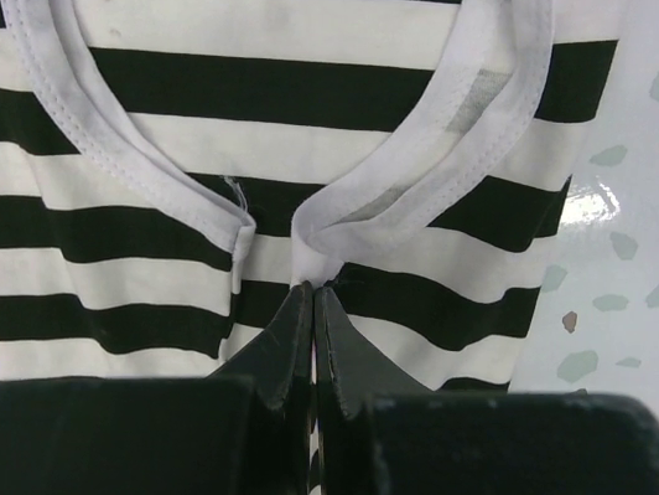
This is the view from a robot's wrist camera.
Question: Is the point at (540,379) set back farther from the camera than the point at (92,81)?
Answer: yep

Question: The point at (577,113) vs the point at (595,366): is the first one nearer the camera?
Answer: yep

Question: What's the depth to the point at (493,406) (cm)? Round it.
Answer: roughly 3 centimetres

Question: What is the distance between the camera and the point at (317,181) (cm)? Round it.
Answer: roughly 16 centimetres

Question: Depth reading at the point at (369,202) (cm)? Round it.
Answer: roughly 16 centimetres

